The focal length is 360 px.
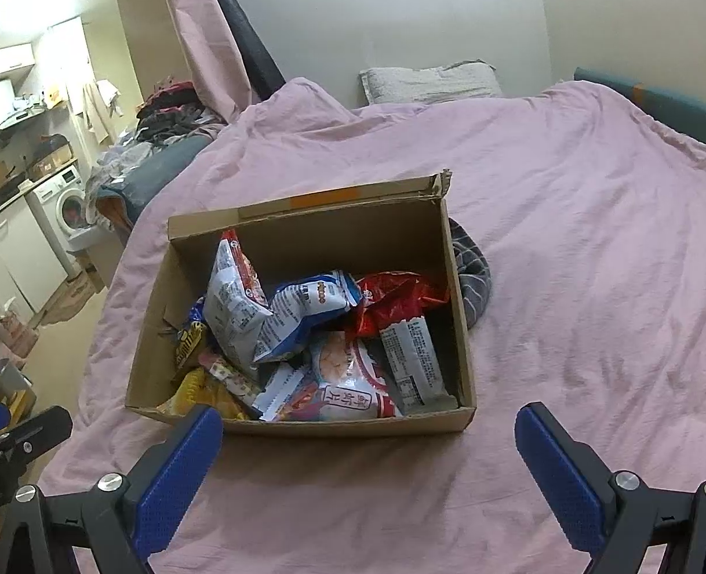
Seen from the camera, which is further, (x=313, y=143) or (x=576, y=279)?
(x=313, y=143)

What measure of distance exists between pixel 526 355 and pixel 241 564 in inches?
12.23

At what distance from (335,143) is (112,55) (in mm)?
2958

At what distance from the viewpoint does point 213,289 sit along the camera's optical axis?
269mm

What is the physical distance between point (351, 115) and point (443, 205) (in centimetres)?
91.4

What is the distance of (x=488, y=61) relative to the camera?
138.6cm

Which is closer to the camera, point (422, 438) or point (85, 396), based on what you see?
point (422, 438)

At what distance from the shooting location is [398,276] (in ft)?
1.009

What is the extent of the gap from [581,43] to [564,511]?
179.0 centimetres

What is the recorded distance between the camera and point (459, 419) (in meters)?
0.222

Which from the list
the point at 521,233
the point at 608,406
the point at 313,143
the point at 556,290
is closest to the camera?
the point at 608,406

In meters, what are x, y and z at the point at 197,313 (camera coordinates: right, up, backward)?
(-0.150, -0.024, -0.321)

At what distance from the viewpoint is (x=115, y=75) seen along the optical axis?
7.351 ft

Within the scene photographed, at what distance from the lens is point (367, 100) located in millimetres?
1533

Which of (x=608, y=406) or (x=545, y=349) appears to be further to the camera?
(x=545, y=349)

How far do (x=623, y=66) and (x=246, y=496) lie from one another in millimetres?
1650

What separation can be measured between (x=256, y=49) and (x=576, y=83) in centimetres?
114.4

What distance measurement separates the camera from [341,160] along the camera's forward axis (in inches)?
35.11

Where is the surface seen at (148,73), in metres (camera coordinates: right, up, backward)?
(-1.003, 1.044, -1.298)

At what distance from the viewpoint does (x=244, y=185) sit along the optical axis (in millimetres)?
742

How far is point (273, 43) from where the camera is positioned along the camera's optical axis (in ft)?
4.467

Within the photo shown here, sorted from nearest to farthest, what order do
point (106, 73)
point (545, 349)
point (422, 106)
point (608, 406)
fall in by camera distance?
point (608, 406), point (545, 349), point (422, 106), point (106, 73)

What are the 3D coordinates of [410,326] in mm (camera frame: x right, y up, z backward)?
(43, -29, -261)
